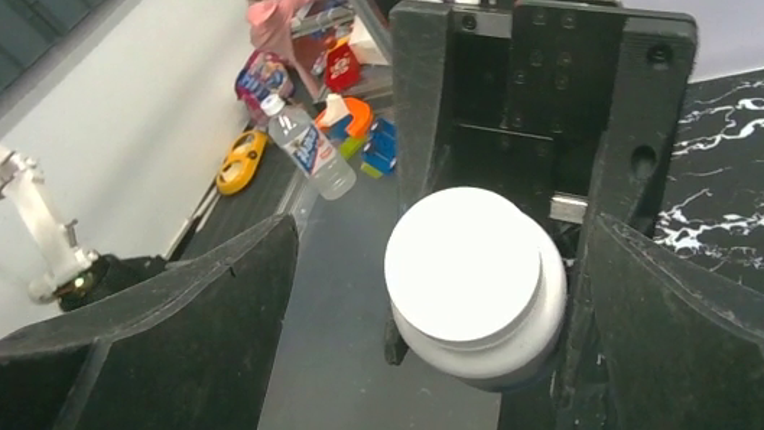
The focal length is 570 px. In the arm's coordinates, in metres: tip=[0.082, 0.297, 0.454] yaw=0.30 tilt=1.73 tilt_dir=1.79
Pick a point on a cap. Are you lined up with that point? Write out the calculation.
Cap: at (467, 267)
Going straight down, the gripper lands at: (439, 225)
Gap right in the image ≈ 0.006 m
Gap up in the image ≈ -0.014 m
Image right, in the arm's axes = (cos(yaw), sin(yaw)) = (cos(0.30), sin(0.30)) = (0.955, 0.296)
Image up, in the arm's axes = (-sin(yaw), cos(yaw)) = (-0.296, 0.955)
Move = gap right × image right + gap up × image up = 0.006 × (0.955, 0.296) + (-0.014) × (-0.296, 0.955) = (0.010, -0.012) m
New position = tip + move = (0.082, 0.297) + (0.010, -0.012) = (0.092, 0.285) m
Length of the move = √(0.010² + (-0.012)²) = 0.016 m
Lined up (within 0.02 m)? 0.016 < 0.02, so yes
